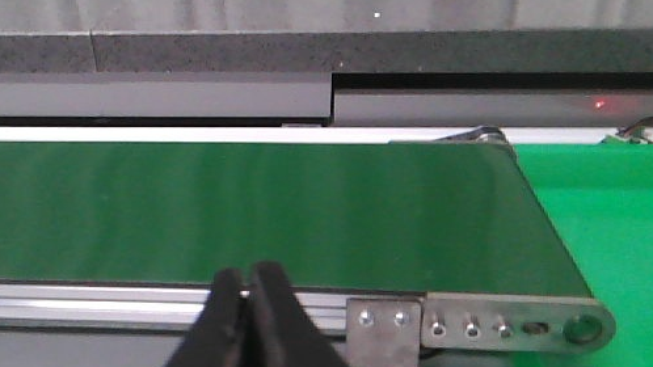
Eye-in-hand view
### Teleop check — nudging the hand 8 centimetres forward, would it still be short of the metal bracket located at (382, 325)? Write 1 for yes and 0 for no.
1

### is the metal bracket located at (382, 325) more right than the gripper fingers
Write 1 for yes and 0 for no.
1

